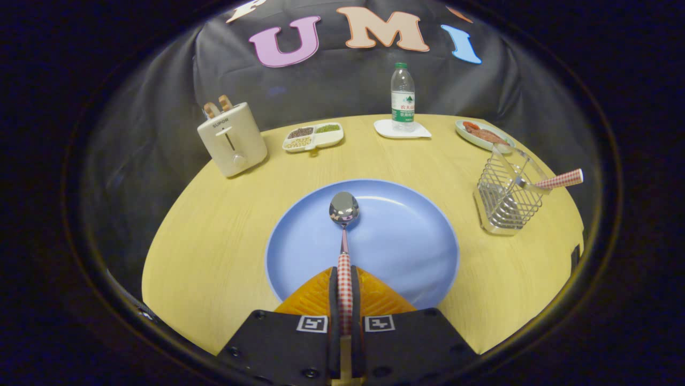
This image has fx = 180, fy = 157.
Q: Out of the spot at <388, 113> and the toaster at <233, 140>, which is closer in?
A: the toaster at <233, 140>
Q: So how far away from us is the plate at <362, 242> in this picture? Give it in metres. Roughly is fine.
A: 0.20 metres
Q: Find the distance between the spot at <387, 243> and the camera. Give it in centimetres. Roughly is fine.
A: 19 centimetres
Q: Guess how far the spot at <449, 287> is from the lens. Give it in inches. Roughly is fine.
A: 5 inches
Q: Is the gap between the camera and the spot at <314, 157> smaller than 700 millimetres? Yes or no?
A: yes
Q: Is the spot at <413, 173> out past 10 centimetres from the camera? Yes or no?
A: yes
